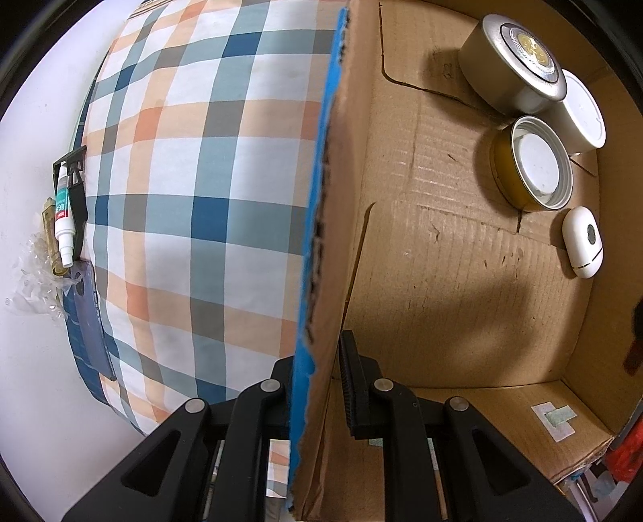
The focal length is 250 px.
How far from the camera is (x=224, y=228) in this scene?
0.151 meters

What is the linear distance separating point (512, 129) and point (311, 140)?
128mm

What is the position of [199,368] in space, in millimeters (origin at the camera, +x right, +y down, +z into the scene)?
(-101, 78, 174)

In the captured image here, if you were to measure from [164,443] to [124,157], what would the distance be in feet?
0.711

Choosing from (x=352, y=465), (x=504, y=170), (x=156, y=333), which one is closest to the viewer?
(x=352, y=465)

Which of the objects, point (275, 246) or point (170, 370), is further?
point (170, 370)

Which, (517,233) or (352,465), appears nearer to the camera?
(352,465)

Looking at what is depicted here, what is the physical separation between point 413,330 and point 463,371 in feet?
0.195

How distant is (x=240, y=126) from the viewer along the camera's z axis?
0.450ft

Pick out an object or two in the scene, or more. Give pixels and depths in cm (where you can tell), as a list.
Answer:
- checked cloth (193, 181): 14.6 cm
- white tube (62, 217)

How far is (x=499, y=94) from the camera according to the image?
9.2cm

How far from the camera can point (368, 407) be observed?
69 mm

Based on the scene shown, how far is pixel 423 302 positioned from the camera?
0.149 m

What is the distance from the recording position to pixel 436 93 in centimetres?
12.2

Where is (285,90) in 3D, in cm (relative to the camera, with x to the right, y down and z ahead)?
(-2.5, -12.0, 13.0)

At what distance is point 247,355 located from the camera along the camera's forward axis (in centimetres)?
16.7

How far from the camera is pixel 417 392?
6.18 inches

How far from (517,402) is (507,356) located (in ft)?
0.140
